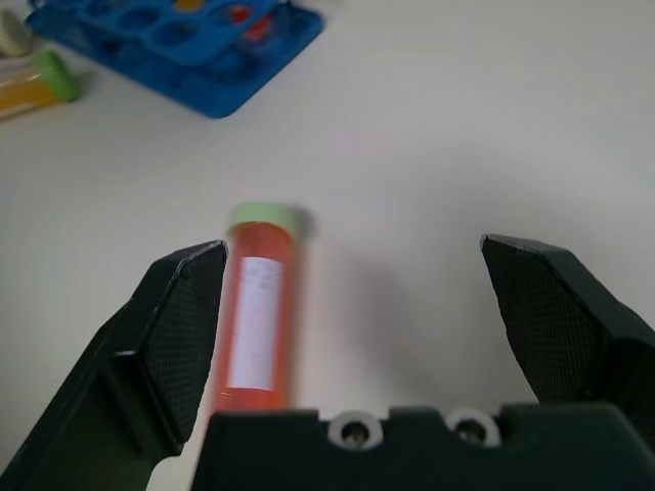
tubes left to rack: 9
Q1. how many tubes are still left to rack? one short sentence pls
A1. There are 9 tubes left to rack.

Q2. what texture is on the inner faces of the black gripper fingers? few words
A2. fine mesh-like grid

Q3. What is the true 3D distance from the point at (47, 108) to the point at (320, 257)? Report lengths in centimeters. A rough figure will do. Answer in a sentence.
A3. The distance is about 24 centimetres.

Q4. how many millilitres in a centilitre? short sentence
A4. There are 10 millilitres in a centilitre.

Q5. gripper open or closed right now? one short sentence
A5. The gripper is open.

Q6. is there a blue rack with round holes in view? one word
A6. Yes

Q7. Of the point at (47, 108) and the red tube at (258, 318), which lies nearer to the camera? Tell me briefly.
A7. Going with the red tube at (258, 318).

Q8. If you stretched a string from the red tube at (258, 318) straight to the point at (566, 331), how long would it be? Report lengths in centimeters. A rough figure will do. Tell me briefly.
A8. About 13 centimetres.

